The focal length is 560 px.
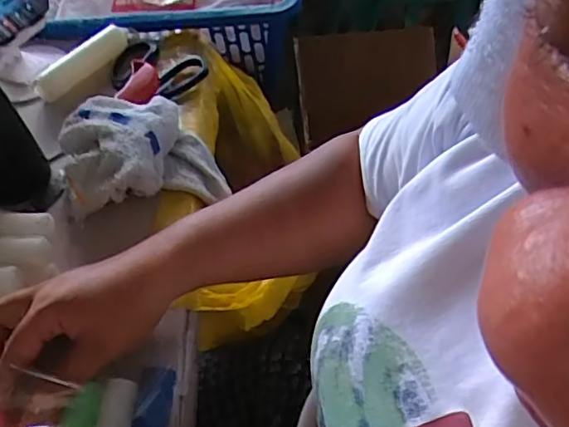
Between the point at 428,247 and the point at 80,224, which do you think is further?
the point at 80,224

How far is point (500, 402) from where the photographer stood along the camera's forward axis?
0.22 metres

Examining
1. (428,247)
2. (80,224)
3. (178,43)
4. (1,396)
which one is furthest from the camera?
(178,43)

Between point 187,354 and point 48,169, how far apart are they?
237 mm

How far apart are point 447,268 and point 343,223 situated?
15.9 cm

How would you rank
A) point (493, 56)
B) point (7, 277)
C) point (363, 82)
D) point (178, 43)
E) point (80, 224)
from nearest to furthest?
point (493, 56) → point (7, 277) → point (80, 224) → point (178, 43) → point (363, 82)

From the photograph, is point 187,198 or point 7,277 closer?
point 7,277

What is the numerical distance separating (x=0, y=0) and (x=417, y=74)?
2.794 ft

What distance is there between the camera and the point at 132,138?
1.517 ft

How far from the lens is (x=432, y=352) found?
0.25 metres

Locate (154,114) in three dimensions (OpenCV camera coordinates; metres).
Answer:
(-0.114, -0.087, 0.490)

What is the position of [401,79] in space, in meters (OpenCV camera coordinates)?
(0.241, -0.276, 1.152)

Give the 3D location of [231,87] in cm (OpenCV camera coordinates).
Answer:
(-6.1, -14.3, 63.6)

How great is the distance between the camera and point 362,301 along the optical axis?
0.952 feet

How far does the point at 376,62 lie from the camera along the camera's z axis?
1066 millimetres

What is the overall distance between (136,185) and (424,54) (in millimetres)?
867

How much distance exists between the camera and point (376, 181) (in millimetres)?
397

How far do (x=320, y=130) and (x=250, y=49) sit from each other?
0.41 metres

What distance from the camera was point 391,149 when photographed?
14.65 inches

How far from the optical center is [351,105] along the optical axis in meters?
1.08

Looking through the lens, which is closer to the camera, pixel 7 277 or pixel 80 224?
pixel 7 277

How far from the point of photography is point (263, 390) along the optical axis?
1.652 ft

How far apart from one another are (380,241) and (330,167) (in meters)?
0.13
